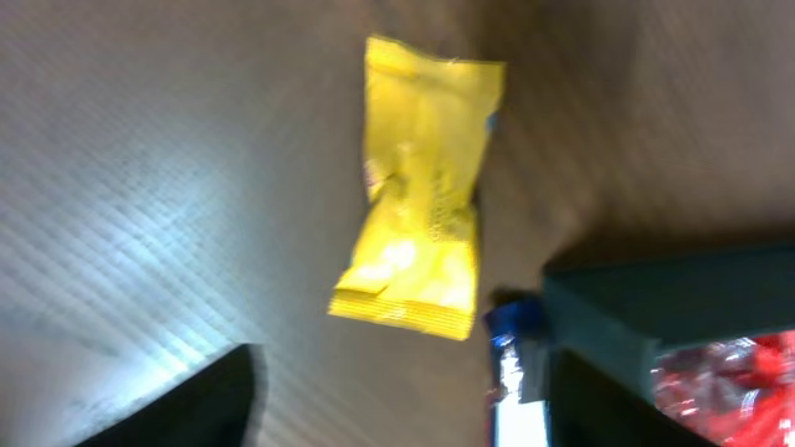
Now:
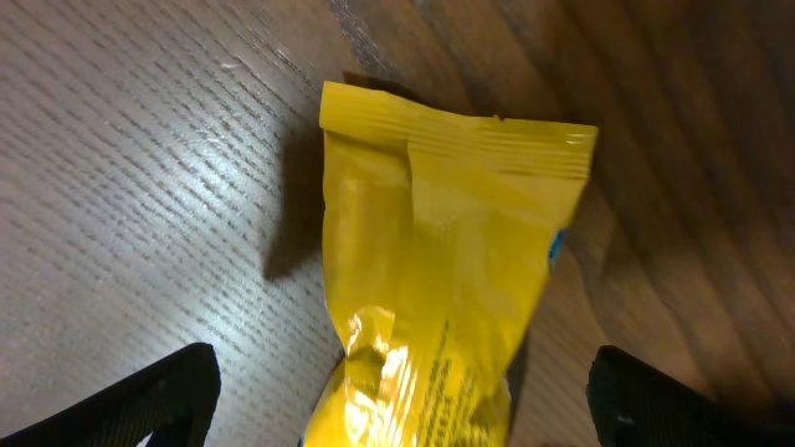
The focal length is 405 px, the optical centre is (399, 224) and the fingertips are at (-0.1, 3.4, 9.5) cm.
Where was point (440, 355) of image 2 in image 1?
[435, 167]
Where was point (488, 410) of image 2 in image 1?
[465, 212]
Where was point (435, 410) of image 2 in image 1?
[434, 202]
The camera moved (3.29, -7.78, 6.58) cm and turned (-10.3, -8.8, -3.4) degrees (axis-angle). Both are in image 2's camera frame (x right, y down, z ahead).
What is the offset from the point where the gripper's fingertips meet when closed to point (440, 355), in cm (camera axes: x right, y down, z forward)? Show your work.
Match in image 1: (435, 167)
Lens distortion: small
With the camera's turn undone = (435, 167) rotated by (10.3, 8.8, 3.4) degrees = (508, 92)
Disparity in y = 92 − 355 = -263 px
Pixels from centre = 92 − 224 = -132 px
Depth = (focal length × move down − pixels from centre × move ahead) ÷ disparity = (405 × (-7.78) − (-132) × 6.58) ÷ (-263) = (-3150.9 − (-868.56)) ÷ (-263) = -2282.34 ÷ (-263) = 8.7 cm
Right of the camera = (x − centre x) × depth ÷ focal length = (440 − 399) × 8.7 ÷ 405 = 0.9 cm
Down from the camera = (y − centre y) × depth ÷ focal length = (355 − 224) × 8.7 ÷ 405 = 2.8 cm
Offset = (right, down, depth) − fingertips = (0.9, 2.8, 8.7) − (-0.1, 3.4, 9.5) = (1.0, -0.6, -0.8) cm
Between the fingers? yes
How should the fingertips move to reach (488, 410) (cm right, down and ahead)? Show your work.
Match in image 1: (465, 212)
Lens distortion: small
With the camera's turn undone = (465, 212) rotated by (10.3, 8.8, 3.4) degrees = (536, 142)
Disparity in y = 142 − 410 = -268 px
Pixels from centre = 142 − 224 = -82 px
Depth = (focal length × move down − pixels from centre × move ahead) ÷ disparity = (405 × (-7.78) − (-82) × 6.58) ÷ (-268) = (-3150.9 − (-539.56)) ÷ (-268) = -2611.34 ÷ (-268) = 9.7 cm
Right of the camera = (x − centre x) × depth ÷ focal length = (488 − 399) × 9.7 ÷ 405 = 2.1 cm
Down from the camera = (y − centre y) × depth ÷ focal length = (410 − 224) × 9.7 ÷ 405 = 4.5 cm
Offset = (right, down, depth) − fingertips = (2.1, 4.5, 9.7) − (-0.1, 3.4, 9.5) = (2.2, 1.1, 0.2) cm
Between the fingers? maybe
